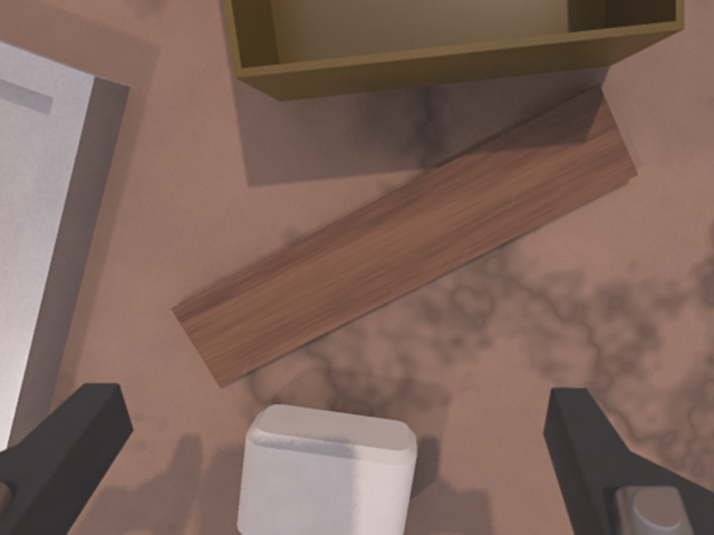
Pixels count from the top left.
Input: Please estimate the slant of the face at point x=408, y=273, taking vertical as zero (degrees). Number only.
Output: 90
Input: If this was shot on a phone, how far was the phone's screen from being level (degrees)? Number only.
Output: 12
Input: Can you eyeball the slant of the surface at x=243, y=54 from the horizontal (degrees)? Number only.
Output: 89
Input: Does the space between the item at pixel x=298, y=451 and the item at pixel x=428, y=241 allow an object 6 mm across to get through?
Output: Yes.
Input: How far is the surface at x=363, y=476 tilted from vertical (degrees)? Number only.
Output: 90
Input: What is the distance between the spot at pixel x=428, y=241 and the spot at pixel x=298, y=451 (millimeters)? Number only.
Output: 63
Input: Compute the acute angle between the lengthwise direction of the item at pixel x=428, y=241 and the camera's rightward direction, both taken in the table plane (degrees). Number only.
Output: 28
